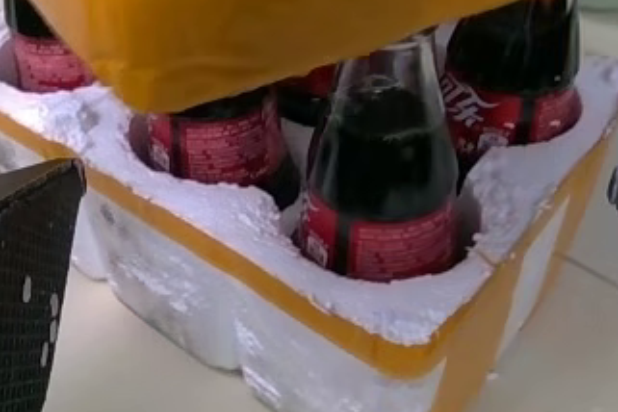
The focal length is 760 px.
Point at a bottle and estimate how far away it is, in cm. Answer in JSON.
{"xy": [376, 220], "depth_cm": 22.2}
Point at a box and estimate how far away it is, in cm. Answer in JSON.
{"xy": [372, 368], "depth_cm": 22.3}
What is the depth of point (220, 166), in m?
0.27
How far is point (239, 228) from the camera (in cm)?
24.4
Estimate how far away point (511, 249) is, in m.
0.23
